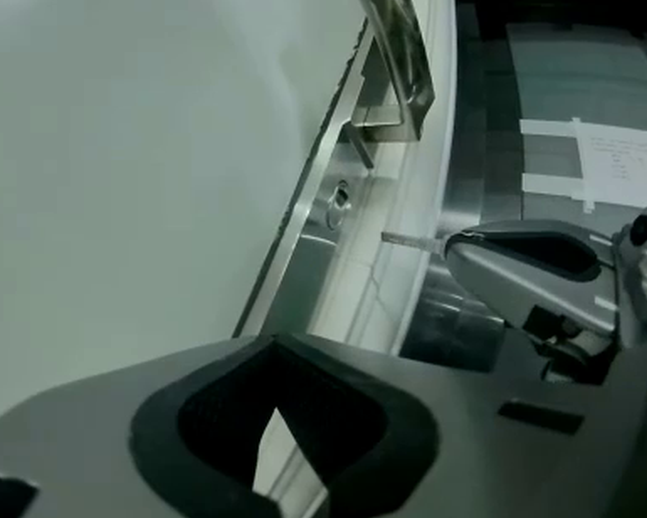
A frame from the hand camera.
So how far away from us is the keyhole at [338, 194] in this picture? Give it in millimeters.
181 mm
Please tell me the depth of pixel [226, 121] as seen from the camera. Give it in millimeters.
103 mm
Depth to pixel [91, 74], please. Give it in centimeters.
4.9 cm
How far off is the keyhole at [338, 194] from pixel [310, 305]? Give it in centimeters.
8.4 cm
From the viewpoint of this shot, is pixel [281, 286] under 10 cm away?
Nope
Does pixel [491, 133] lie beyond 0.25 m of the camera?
Yep
